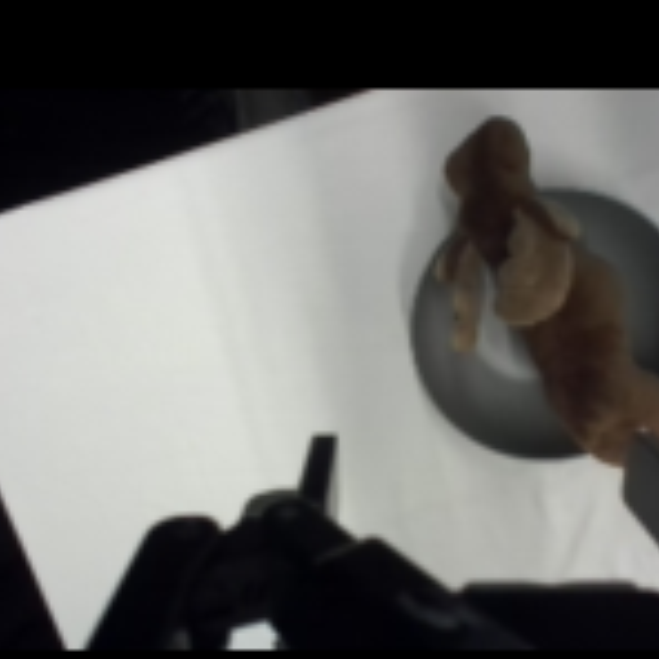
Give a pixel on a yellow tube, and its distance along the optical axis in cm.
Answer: Not visible
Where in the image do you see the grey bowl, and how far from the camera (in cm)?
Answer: (656, 273), 32.8 cm
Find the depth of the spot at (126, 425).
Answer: 47.8 cm
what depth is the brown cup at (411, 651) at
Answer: Not found
